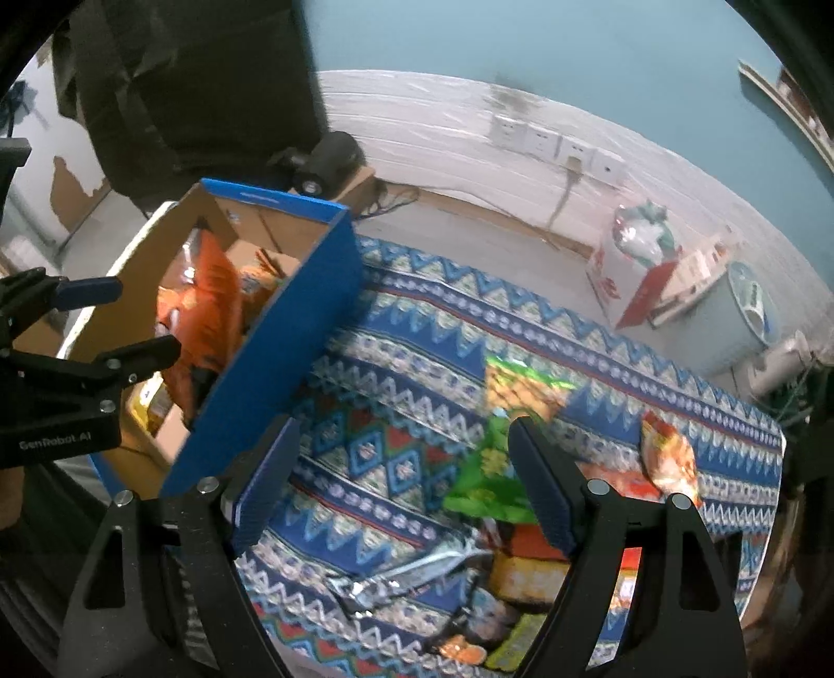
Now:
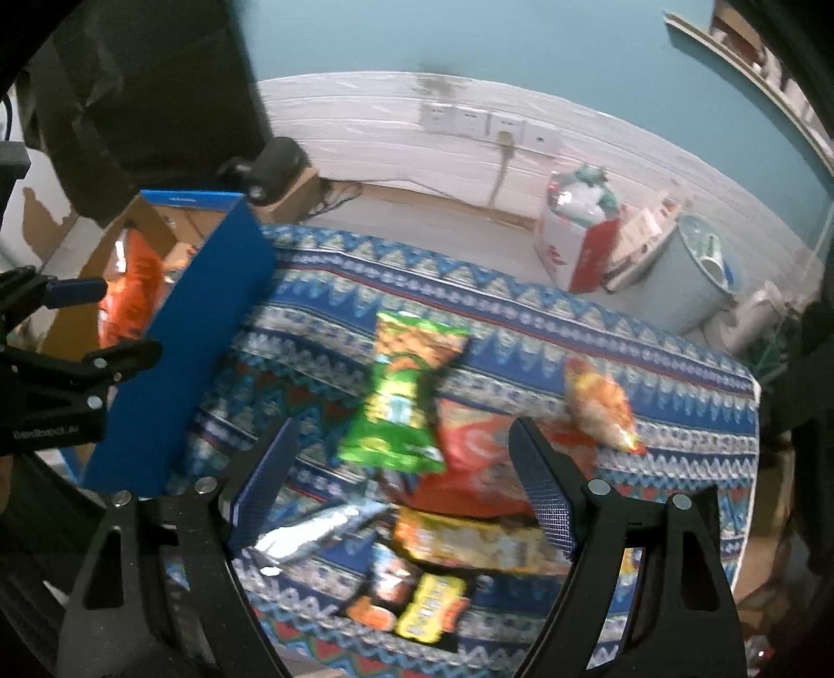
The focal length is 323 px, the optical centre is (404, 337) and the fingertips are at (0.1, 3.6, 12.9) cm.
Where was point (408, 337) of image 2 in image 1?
[521, 389]
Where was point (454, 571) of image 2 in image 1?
[542, 609]
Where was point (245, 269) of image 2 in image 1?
[336, 288]
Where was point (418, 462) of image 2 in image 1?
[523, 513]
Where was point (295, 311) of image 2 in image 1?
[392, 343]
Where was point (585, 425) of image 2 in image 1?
[659, 479]
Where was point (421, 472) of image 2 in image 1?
[526, 522]
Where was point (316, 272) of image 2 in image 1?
[414, 301]
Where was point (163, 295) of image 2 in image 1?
[238, 311]
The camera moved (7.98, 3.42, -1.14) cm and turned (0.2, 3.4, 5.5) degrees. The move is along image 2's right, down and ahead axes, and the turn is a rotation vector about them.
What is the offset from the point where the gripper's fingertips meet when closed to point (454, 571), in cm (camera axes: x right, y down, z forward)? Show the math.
In image 1: (542, 609)
Lens distortion: too large to triangulate
Depth ≈ 18.0 cm
Right of the camera ≈ 3.6 cm
Down from the camera ≈ 16.4 cm
Offset = (right, down, depth) − fingertips = (3.6, 16.4, 18.0) − (0.1, 3.6, 12.9) = (3.5, 12.8, 5.1) cm
Would the fingertips close on that exact spot? no
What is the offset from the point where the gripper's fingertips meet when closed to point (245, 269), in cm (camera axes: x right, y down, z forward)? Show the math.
In image 1: (336, 288)
Lens distortion: too large to triangulate
Depth ≈ 29.3 cm
Right of the camera ≈ -16.0 cm
Down from the camera ≈ -6.8 cm
Offset = (right, down, depth) − fingertips = (-16.0, -6.8, 29.3) − (0.1, 3.6, 12.9) = (-16.1, -10.4, 16.4) cm
Would the fingertips close on that exact spot? no
